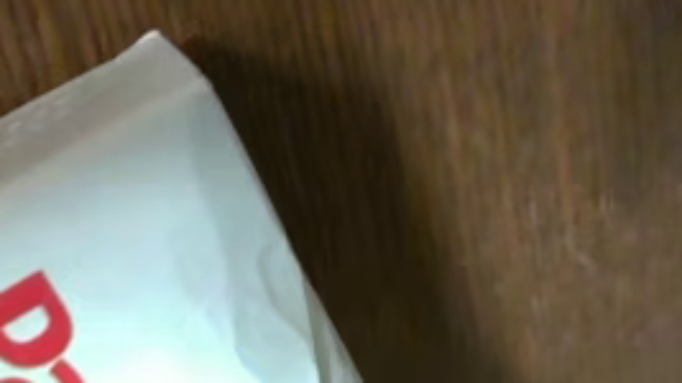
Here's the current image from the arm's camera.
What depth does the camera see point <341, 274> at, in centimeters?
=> 11.3 centimeters.
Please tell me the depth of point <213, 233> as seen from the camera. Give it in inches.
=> 2.9 inches.
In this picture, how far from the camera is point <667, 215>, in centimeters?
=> 13.2 centimeters.
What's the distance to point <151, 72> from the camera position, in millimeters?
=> 82 millimeters.
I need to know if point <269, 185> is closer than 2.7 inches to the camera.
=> No.
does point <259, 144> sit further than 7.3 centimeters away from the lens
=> Yes.
